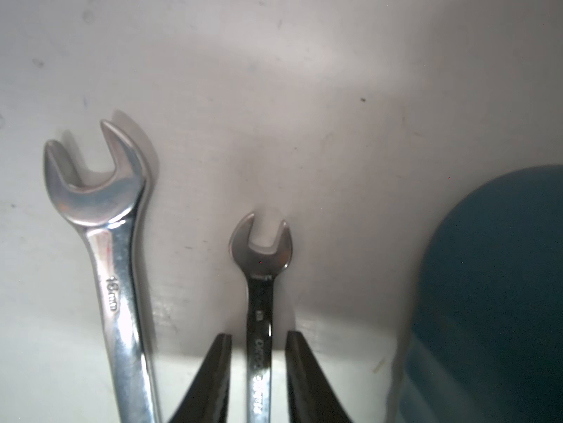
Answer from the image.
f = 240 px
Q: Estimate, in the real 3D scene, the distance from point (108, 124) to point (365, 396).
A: The direct distance between point (108, 124) and point (365, 396) works out to 14.4 cm.
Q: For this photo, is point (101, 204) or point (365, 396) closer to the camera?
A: Of point (101, 204) and point (365, 396), the one in front from the camera's view is point (101, 204).
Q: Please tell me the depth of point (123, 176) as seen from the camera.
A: The picture puts point (123, 176) at a depth of 7.7 cm.
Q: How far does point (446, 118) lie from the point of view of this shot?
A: The depth of point (446, 118) is 9.0 cm.
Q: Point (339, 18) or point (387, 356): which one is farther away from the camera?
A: Of point (339, 18) and point (387, 356), the one sitting further away is point (387, 356).
